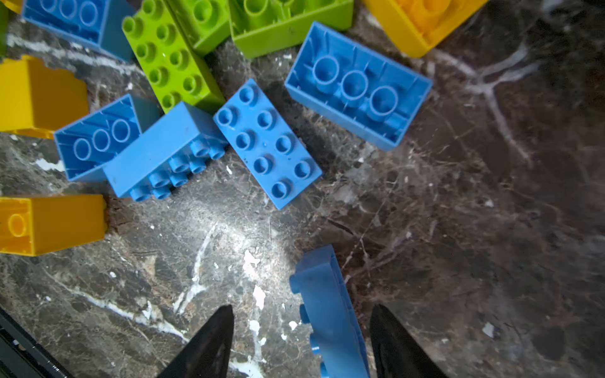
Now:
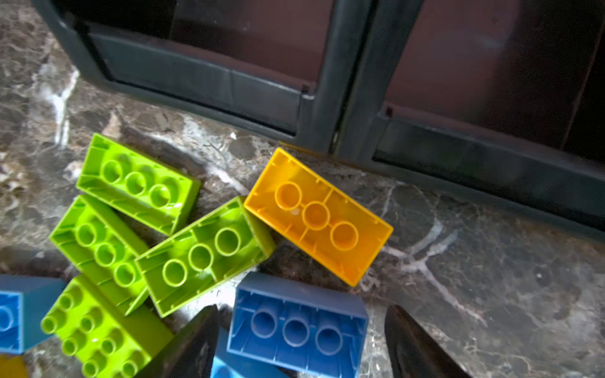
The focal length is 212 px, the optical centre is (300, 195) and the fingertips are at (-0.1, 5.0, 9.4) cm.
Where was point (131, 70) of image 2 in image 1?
out of view
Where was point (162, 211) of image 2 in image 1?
out of view
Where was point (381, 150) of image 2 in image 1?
out of view
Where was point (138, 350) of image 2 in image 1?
[199, 75]
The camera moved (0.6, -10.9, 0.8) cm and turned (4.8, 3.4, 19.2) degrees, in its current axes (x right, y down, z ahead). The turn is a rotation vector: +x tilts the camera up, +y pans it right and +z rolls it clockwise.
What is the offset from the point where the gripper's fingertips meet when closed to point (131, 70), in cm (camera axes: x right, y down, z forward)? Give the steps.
Match in image 1: out of view, so can't triangulate
Depth by eye ~ 9.1 cm
Right of the camera ~ -7.3 cm
Down from the camera ~ -5.1 cm
Offset = (right, down, depth) - fingertips = (-7.3, -5.1, 9.1) - (-0.1, 5.0, 9.4) = (-7.2, -10.1, -0.3) cm
Between the fingers? no
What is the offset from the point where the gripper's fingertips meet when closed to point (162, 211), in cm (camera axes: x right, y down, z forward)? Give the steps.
Match in image 1: out of view, so can't triangulate
Depth by eye ~ 12.2 cm
Right of the camera = (x - centre x) * depth / focal length = (162 - 300) * 12.2 / 212 = -7.9 cm
Down from the camera = (y - centre y) * depth / focal length = (211 - 195) * 12.2 / 212 = 0.9 cm
Offset = (right, down, depth) - fingertips = (-7.9, 0.9, 12.2) - (-0.1, 5.0, 9.4) = (-7.8, -4.1, 2.8) cm
Between the fingers? no
